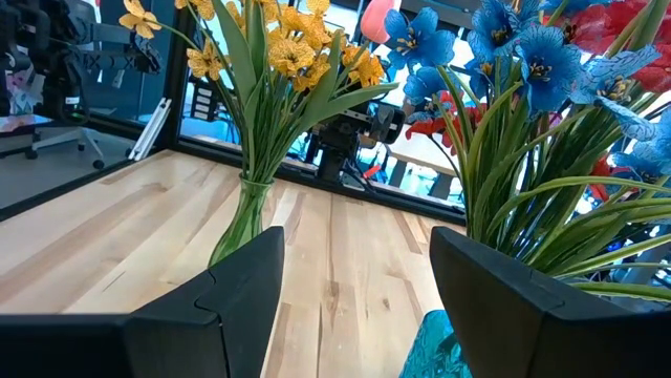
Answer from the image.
**Question:** Tell me how far into the scene the point at 535,231 sits, measured from the camera.
**Answer:** 0.232 m

**Question:** what depth is the point at 63,164 at
**Answer:** 0.546 m

**Question:** How long would a straight line from the point at 544,266 to the point at 535,231 be?
**Answer:** 0.026 m

**Question:** From where this photo was taken, how far away is the point at 221,247?
**Answer:** 0.367 m

**Question:** What's the camera depth reading for the point at 118,235?
**Answer:** 0.411 m

